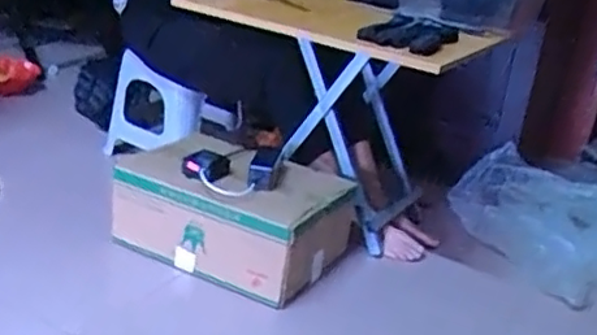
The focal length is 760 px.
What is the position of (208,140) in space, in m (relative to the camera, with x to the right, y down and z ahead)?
(-0.199, -0.059, 1.682)

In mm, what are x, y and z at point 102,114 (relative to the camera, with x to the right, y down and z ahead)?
(-570, -153, 2206)

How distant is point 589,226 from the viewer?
6.158 feet

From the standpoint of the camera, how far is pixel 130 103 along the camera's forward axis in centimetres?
198.4

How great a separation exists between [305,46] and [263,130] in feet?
2.250

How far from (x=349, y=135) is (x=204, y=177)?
474mm

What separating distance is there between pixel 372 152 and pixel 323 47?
42.8 centimetres

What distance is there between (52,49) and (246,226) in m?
1.554

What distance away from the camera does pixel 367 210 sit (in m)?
1.668

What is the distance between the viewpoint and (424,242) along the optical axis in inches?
68.37

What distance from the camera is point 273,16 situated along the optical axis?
1495mm

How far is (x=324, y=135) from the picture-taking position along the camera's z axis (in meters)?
1.705

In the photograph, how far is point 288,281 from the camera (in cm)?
143.4

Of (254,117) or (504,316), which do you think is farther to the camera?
(254,117)

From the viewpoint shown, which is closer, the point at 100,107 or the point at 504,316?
the point at 504,316

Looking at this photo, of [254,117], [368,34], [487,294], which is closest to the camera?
[368,34]

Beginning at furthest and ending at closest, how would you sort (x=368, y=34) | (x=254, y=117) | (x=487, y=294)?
1. (x=254, y=117)
2. (x=487, y=294)
3. (x=368, y=34)

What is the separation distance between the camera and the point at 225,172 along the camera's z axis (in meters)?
1.604

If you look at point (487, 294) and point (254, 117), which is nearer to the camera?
point (487, 294)

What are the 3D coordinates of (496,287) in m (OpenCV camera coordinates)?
(0.420, 0.256, 1.609)

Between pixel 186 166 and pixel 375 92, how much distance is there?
1.641 ft

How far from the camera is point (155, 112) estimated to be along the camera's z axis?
2.014 m

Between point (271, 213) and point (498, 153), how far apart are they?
2.716 feet
